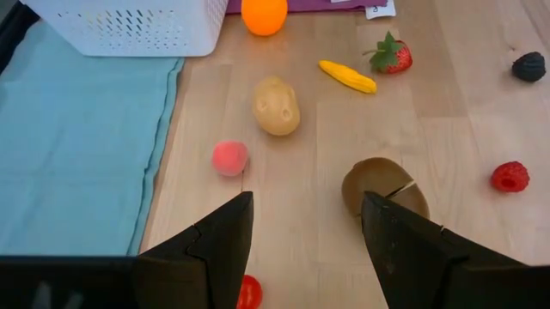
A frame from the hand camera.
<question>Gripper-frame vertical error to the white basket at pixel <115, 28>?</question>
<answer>up 3.3 inches</answer>
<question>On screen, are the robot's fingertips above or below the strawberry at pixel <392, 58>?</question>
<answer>below</answer>
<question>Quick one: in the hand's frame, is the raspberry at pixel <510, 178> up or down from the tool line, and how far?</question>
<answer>down 1.3 inches</answer>
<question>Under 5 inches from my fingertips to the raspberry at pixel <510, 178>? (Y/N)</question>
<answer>N</answer>
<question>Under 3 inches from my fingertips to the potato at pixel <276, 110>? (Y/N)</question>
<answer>N</answer>
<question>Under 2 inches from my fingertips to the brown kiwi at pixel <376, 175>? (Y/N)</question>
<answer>N</answer>
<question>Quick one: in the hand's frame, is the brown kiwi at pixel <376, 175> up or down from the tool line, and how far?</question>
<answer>down 0.9 inches</answer>
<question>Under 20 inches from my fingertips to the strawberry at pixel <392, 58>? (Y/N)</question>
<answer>Y</answer>
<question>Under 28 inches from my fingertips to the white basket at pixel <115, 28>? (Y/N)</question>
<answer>Y</answer>
